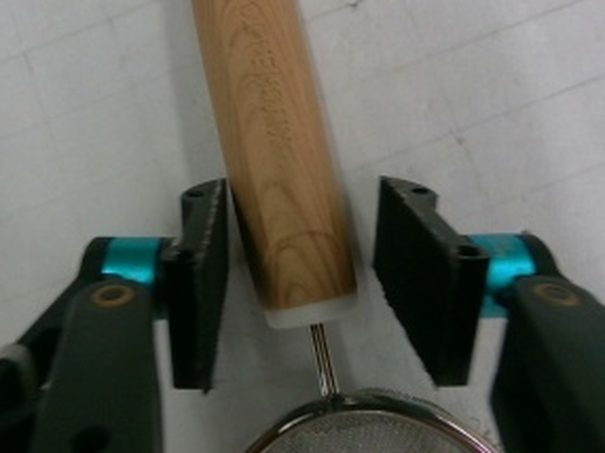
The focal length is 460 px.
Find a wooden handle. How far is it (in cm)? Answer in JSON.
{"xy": [284, 189], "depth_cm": 9.1}
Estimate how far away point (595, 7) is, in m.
0.11
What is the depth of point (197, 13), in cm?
10.4
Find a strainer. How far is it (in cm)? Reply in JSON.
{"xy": [369, 420], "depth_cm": 9.6}
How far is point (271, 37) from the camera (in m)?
0.10
